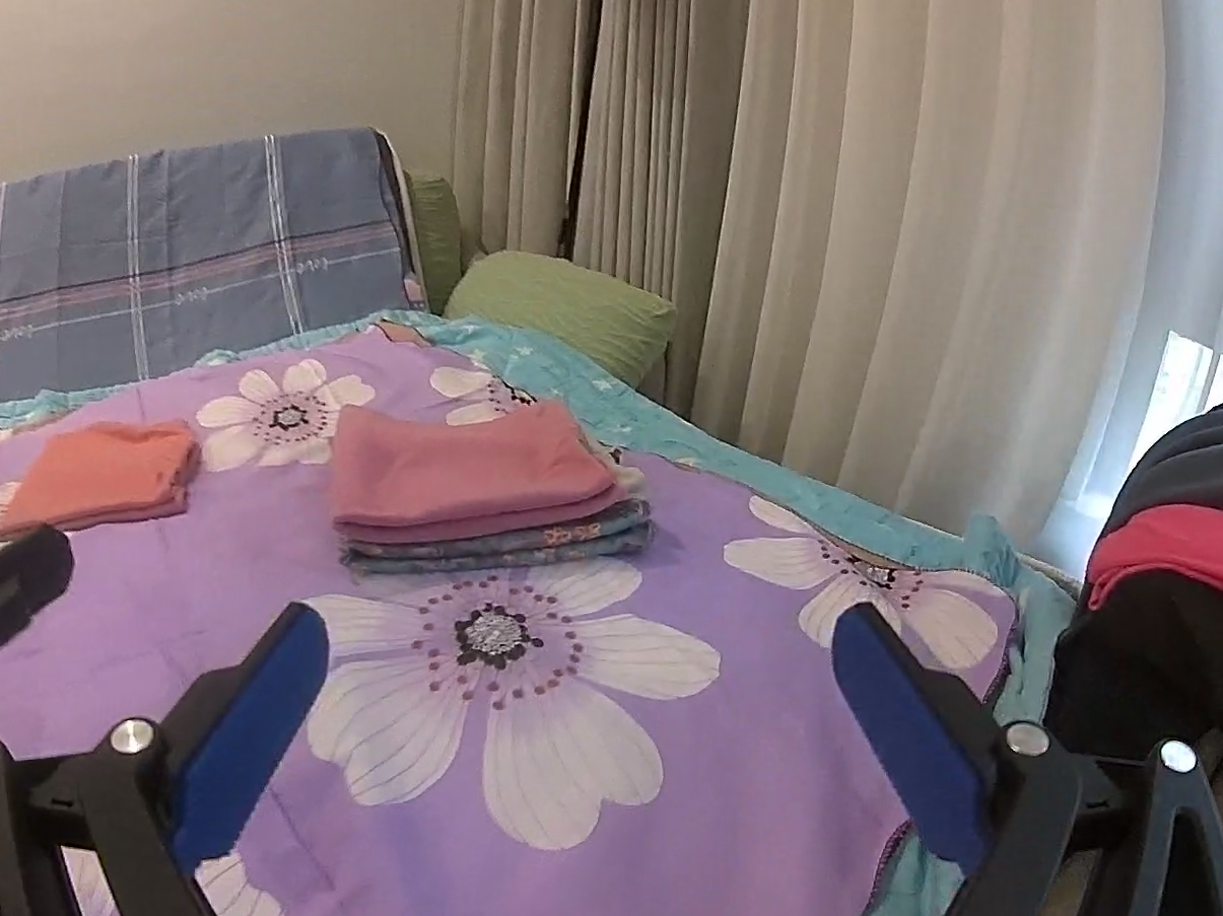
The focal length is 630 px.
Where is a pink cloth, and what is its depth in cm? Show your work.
Pixel: (517, 470)
Endpoints: (331, 475), (607, 468)
Size in pixels = √((607 − 331)² + (475 − 468)²) = 276 px
Real size ≈ 19.1 cm
Depth = focal length × real size / size in pixels = 630 × 19.1 / 276 = 43.6 cm
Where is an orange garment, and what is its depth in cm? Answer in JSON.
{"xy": [106, 470], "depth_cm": 49.1}
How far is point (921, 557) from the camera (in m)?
0.468
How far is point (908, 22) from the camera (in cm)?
66.9
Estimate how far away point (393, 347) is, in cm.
89.9
